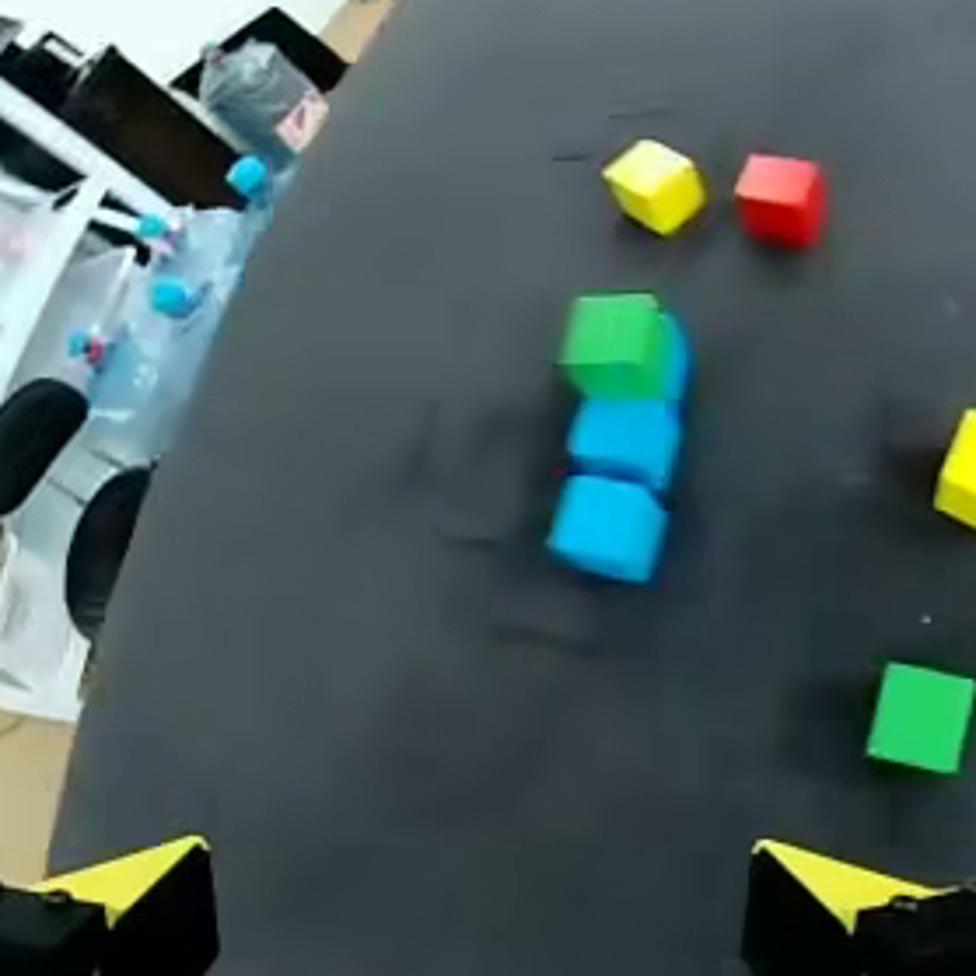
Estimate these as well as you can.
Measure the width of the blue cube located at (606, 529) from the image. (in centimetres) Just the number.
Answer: 4.0
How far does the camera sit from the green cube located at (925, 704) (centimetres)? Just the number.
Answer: 19.6
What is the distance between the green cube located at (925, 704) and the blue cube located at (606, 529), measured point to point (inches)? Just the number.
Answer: 5.1
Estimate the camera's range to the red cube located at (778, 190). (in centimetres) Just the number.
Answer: 26.9
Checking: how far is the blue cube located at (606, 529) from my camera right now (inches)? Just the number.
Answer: 10.5
